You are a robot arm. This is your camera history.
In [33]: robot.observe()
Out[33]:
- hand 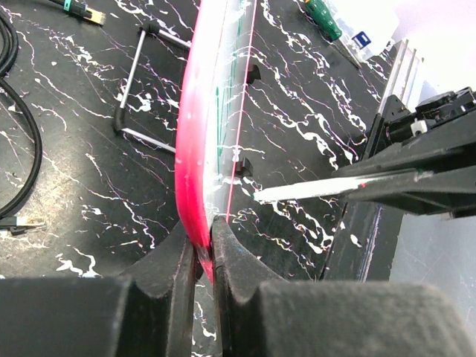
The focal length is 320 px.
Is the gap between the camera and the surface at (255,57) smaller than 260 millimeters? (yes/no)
No.
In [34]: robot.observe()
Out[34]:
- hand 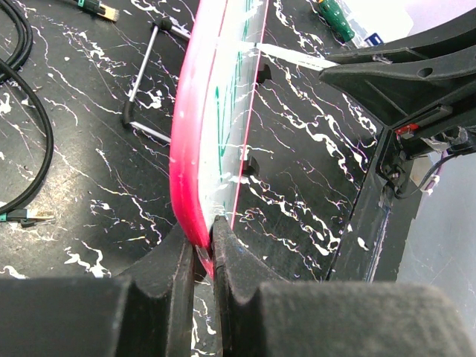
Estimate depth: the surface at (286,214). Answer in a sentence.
It's roughly 430 millimeters from the lens.
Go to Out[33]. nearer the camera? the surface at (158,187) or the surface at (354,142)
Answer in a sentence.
Pretty sure it's the surface at (158,187).
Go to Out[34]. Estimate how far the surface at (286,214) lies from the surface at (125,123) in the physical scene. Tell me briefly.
Looks like 232 millimeters.
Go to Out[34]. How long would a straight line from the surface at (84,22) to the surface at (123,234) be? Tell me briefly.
Just about 238 millimeters.
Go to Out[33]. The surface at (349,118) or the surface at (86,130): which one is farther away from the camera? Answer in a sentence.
The surface at (349,118) lies farther out.
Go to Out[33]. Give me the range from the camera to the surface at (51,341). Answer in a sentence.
Its depth is about 28 millimeters.
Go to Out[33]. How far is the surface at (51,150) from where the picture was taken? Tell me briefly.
About 293 millimeters from the camera.
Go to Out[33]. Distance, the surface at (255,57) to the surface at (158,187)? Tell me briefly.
Around 262 millimeters.
